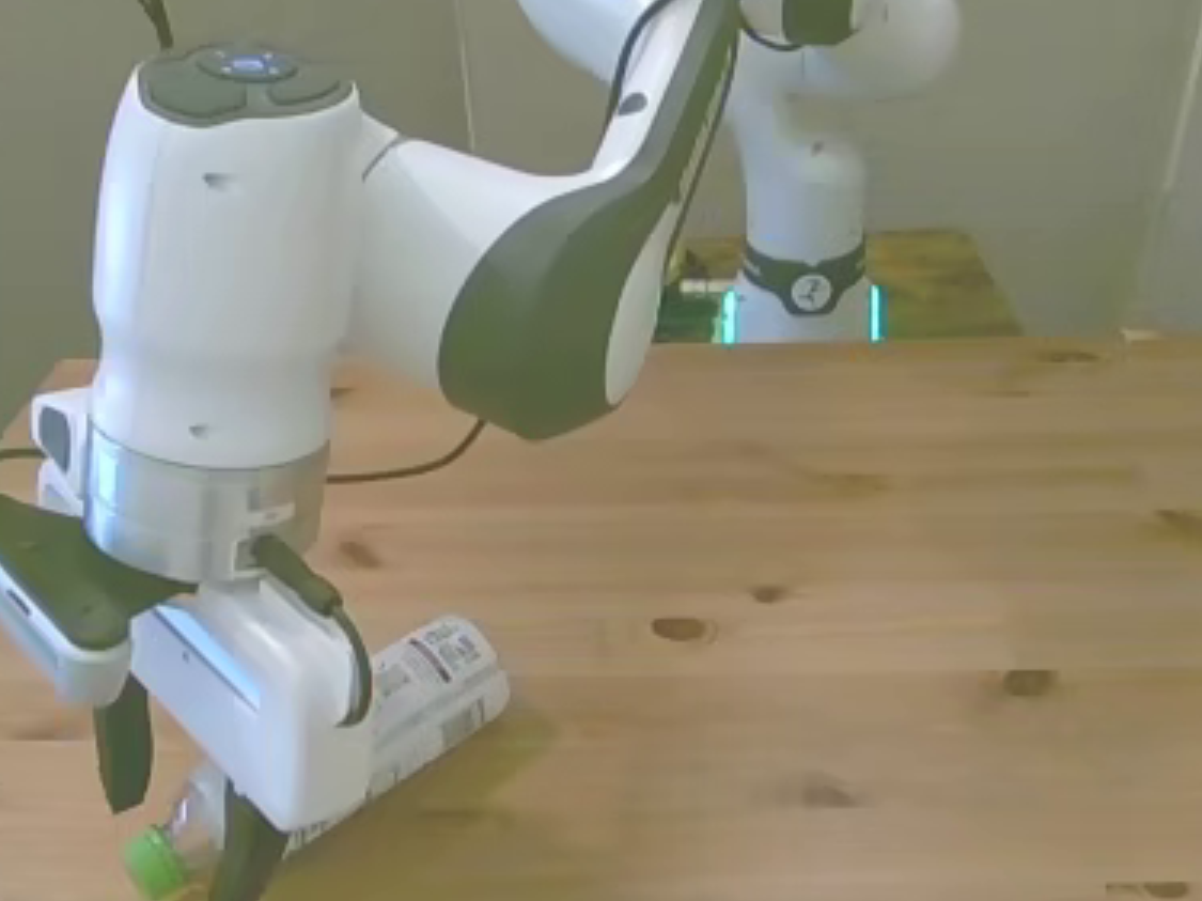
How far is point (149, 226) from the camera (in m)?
0.40
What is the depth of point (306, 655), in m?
0.44
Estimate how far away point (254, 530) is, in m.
0.45
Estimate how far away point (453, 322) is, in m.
0.46
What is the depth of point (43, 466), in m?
0.53
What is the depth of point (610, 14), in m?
0.57
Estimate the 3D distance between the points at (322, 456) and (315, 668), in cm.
8.0
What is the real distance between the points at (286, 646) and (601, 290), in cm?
16.8
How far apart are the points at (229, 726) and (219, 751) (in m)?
0.01
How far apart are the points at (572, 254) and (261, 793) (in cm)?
22.4
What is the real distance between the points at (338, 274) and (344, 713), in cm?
15.6
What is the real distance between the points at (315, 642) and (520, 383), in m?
0.12
